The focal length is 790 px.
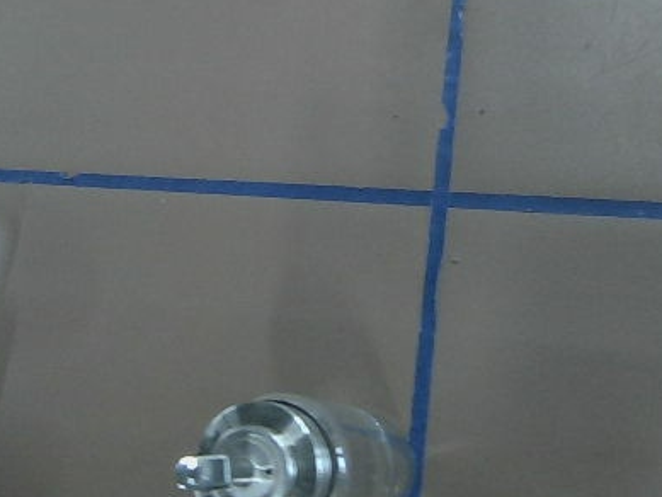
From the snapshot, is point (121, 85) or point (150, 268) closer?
point (150, 268)

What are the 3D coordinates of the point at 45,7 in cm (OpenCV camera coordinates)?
(-21.9, -18.4, 58.9)

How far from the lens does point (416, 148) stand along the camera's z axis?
0.485 meters

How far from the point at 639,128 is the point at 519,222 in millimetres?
87

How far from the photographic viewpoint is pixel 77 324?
0.523 m

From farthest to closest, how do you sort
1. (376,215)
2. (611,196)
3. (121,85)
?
1. (121,85)
2. (376,215)
3. (611,196)

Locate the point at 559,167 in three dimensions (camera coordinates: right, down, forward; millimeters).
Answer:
(134, -47, 459)

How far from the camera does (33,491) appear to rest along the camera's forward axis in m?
0.505

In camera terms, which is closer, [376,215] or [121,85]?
[376,215]

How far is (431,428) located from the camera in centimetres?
44.8

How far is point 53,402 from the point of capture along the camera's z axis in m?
0.515

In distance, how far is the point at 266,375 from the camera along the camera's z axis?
0.480m

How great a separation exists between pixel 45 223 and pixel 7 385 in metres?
0.110

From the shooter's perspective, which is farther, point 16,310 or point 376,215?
point 16,310

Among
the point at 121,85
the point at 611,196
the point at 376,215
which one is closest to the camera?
the point at 611,196

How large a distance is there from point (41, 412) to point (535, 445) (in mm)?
307

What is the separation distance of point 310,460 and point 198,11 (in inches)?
14.37

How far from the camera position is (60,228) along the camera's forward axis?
54.2 centimetres

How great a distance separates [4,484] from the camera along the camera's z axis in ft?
1.679

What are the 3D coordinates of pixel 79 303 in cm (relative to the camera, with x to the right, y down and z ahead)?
(-16.6, 3.6, 52.6)

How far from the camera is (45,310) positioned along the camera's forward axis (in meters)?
0.531

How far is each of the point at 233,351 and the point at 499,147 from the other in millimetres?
204

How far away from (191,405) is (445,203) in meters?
0.197
